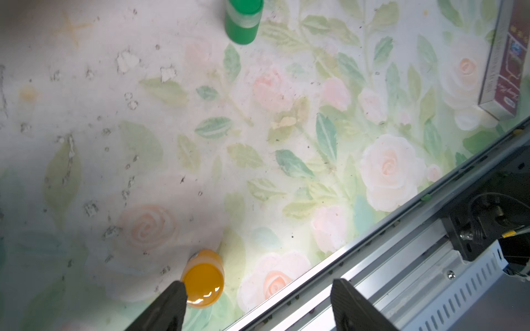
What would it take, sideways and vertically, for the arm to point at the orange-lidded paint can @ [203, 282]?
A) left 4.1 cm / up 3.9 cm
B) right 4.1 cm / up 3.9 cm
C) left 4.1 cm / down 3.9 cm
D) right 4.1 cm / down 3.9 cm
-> C
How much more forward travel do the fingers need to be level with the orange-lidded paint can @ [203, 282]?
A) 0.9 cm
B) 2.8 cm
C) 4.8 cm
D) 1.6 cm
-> B
